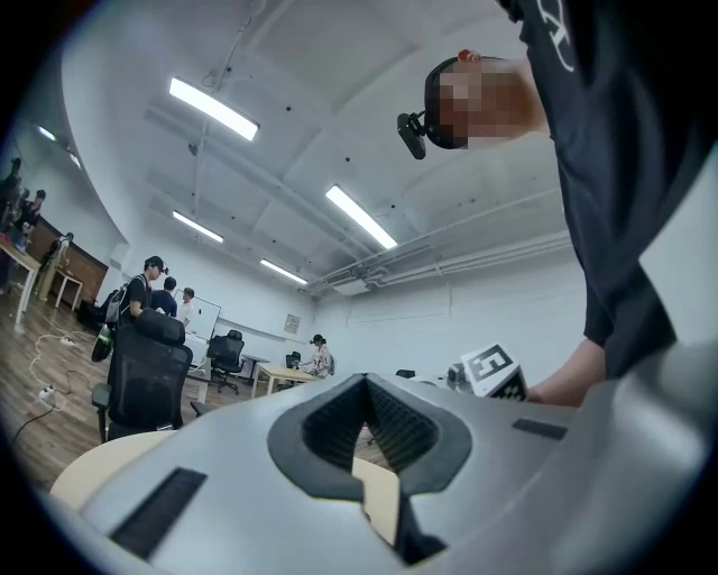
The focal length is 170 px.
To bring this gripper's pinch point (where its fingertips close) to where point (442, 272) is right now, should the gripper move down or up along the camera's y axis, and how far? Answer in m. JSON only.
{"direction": "up", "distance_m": 0.330}

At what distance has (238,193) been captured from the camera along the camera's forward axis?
2731mm

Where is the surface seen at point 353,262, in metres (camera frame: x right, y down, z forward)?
(-0.188, -0.693, 4.469)

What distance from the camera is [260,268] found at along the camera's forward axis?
15.263 ft

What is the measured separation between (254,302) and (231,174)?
11.310 feet

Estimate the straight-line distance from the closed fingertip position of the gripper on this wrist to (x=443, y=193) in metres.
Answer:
3.218

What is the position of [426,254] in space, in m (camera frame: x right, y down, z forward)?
(1.463, -0.753, 3.585)

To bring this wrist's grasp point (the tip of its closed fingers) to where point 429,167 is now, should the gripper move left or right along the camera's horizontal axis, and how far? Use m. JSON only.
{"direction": "right", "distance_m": 1.025}

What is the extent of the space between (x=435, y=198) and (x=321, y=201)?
2077mm

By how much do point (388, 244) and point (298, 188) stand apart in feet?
6.346

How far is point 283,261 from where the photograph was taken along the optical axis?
4253 millimetres

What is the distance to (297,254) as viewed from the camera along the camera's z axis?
4.428 metres

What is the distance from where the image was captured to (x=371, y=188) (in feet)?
8.578

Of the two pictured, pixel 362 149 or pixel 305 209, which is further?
pixel 305 209

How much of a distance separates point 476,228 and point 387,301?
2452mm

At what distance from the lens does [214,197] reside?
2746 mm

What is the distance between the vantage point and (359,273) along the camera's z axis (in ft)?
13.023

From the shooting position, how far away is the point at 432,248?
3.510m

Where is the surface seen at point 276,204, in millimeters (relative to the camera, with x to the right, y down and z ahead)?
(-1696, -1675, 2999)

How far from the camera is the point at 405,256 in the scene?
3.449 metres

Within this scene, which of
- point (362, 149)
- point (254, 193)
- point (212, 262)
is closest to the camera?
point (362, 149)

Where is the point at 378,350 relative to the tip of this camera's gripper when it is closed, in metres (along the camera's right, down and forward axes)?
(0.380, 1.331, 3.481)

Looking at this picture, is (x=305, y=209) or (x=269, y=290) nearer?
(x=305, y=209)

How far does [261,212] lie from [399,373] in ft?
14.104

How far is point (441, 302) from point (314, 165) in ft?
10.841

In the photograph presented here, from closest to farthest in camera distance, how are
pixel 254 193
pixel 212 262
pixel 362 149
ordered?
pixel 362 149
pixel 254 193
pixel 212 262
